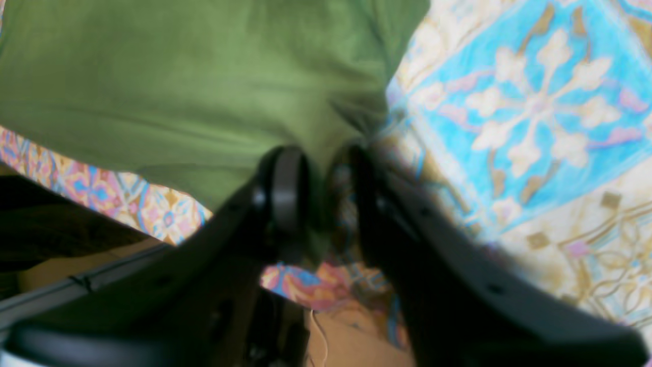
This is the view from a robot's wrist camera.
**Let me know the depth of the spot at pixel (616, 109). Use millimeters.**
119

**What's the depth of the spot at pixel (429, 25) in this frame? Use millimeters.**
144

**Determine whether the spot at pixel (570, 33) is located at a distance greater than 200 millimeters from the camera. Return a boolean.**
False

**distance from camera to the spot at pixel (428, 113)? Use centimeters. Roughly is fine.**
15

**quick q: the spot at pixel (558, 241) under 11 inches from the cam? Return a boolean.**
True

